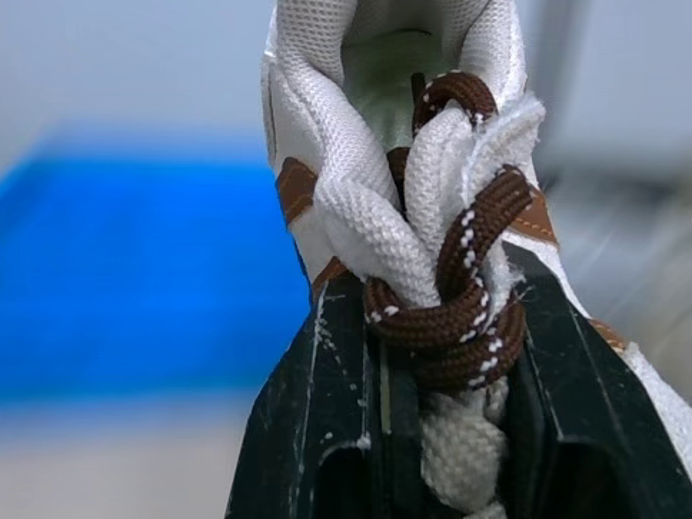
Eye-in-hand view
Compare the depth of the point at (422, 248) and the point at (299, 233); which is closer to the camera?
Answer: The point at (422, 248)
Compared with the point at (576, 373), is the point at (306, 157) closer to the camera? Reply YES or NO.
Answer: NO
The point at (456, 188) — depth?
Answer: 66 mm
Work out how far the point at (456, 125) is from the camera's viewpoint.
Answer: 73 mm
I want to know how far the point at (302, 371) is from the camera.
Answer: 63 mm
